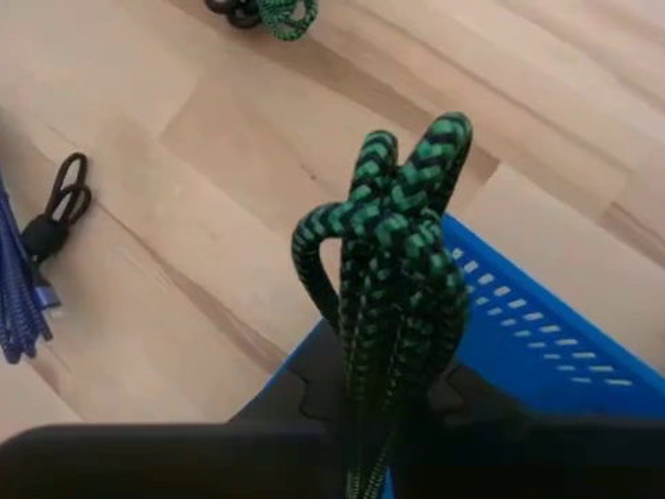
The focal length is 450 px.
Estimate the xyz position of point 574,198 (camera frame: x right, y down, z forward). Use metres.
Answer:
(0.108, -0.023, 0.203)

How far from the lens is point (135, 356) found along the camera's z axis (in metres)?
0.225

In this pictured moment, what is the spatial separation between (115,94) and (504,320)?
9.13 inches

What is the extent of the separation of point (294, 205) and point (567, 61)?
14.4 cm

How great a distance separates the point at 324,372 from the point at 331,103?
180mm

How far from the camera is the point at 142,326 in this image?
226 millimetres

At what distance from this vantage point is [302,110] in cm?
22.8

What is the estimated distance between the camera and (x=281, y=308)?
0.217 metres

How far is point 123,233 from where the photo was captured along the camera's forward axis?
234mm

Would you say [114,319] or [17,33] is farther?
[17,33]

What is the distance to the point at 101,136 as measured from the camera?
24.3 centimetres

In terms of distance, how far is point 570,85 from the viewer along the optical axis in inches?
8.26

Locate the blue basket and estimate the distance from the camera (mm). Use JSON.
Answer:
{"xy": [542, 352], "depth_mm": 185}

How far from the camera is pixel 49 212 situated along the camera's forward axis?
0.230 m

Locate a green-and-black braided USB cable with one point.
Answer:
(392, 264)

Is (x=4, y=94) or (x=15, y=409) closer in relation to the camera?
(x=15, y=409)

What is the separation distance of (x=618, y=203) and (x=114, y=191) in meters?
0.247

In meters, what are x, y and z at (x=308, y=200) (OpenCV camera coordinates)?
(-0.012, -0.024, 0.222)

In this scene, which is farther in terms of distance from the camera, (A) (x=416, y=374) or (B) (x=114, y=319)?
(B) (x=114, y=319)
